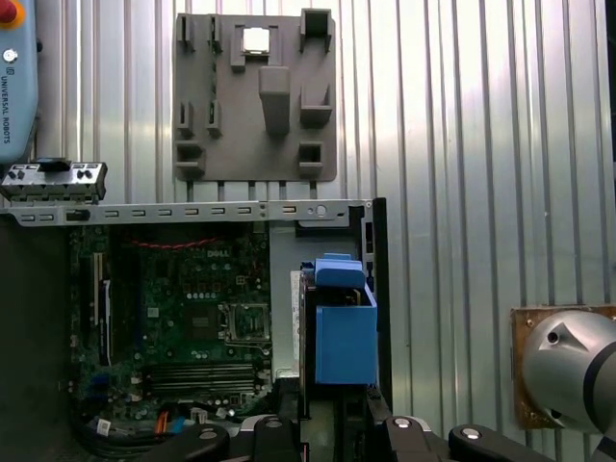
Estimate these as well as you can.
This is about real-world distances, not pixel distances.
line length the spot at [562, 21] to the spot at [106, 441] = 77.0 centimeters.
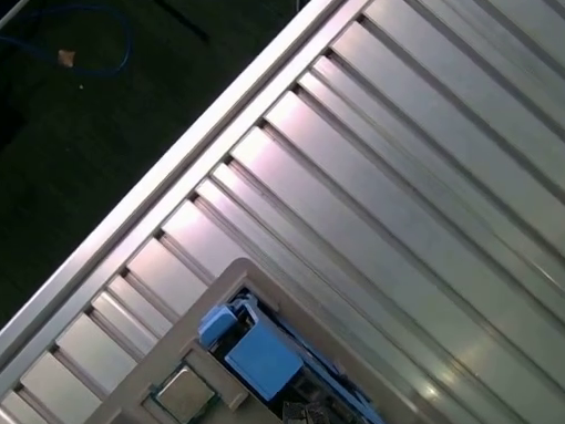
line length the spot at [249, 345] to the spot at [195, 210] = 18.3 centimeters.
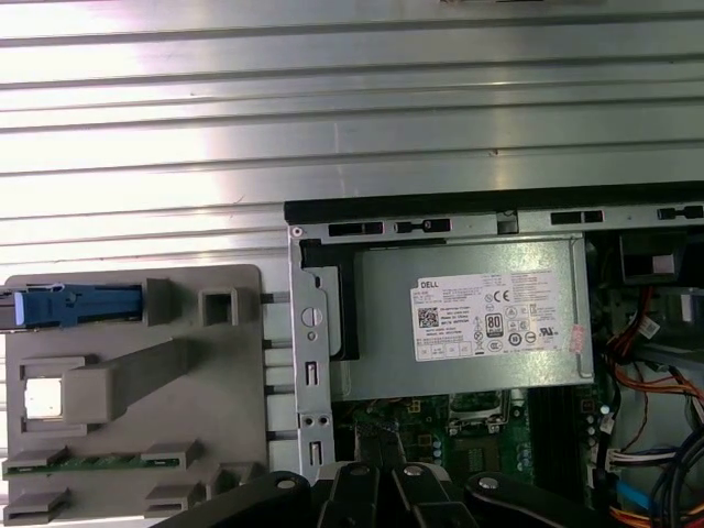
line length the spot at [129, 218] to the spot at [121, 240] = 2.0 centimeters.
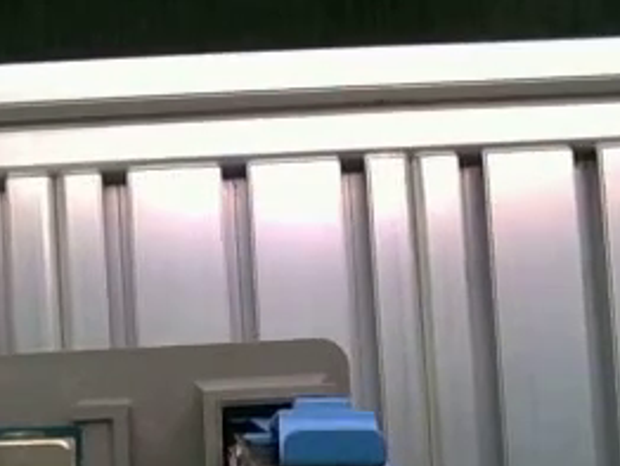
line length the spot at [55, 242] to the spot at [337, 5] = 93.6 centimeters.
